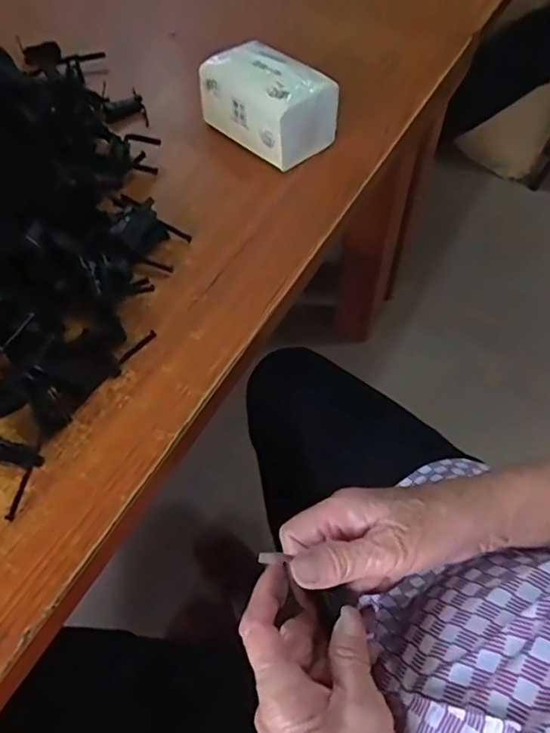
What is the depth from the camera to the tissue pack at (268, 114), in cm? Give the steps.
Opposite edges: (203, 61), (332, 142)
Actual size across the line of sight: about 16.8 cm
Size in the image = sqrt((332 - 203)^2 + (142 - 61)^2) = 152 px
Focal length: about 550 px
Distance from the camera = focal length * actual size / size in the image = 550 * 16.8 / 152 = 60.8 cm
